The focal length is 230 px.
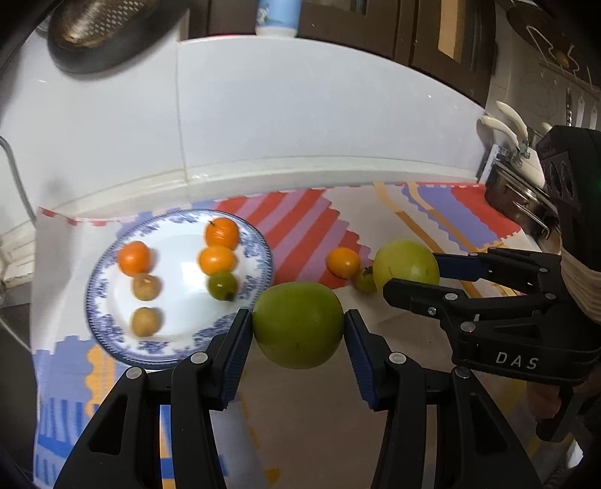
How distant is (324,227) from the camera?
0.30m

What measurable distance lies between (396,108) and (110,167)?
46.4cm

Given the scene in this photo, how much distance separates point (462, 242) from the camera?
12.49 inches

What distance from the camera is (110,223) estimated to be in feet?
0.85

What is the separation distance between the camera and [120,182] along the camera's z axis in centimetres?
25.3

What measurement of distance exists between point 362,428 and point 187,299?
19.0 cm

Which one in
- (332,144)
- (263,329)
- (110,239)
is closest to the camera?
(263,329)

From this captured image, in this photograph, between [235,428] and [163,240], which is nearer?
[235,428]

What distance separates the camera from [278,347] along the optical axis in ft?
0.32

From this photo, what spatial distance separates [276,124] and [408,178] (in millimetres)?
286

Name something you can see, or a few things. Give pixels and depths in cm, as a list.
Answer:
- big green fruit (299, 325): 9.8 cm
- white tiled wall (301, 113): 28.4 cm
- plate (263, 240): 25.5 cm
- mat (301, 218): 31.5 cm

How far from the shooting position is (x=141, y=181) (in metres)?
0.27

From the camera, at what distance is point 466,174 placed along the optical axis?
1.558 feet

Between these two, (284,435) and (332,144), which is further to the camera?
(332,144)

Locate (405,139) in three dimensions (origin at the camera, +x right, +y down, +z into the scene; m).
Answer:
(0.204, -0.219, 0.364)

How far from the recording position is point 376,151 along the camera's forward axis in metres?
0.37

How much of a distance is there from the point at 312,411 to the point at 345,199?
305 mm

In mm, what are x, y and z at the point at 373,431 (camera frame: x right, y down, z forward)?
(57, 131, 129)
